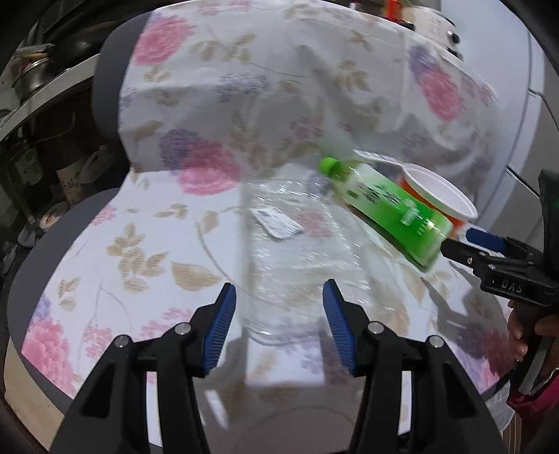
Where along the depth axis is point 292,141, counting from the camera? 30.7 cm, roughly.
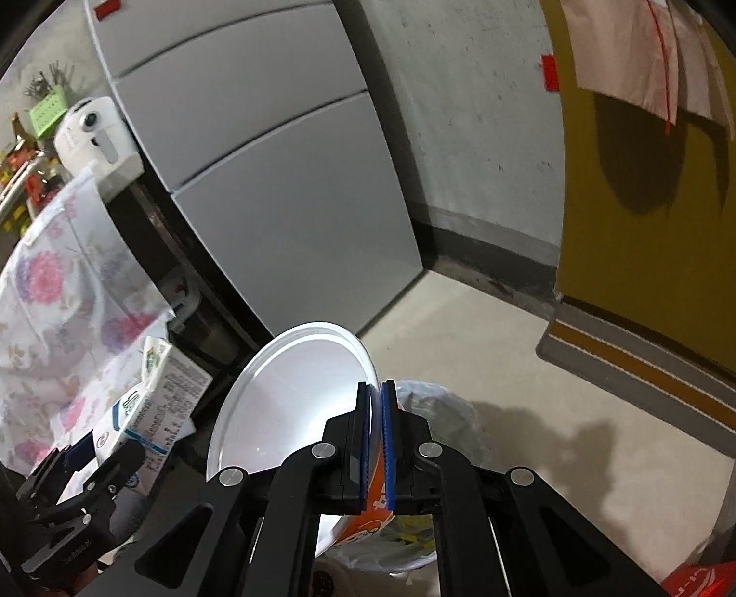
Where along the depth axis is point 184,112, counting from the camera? 36.8 cm, roughly.
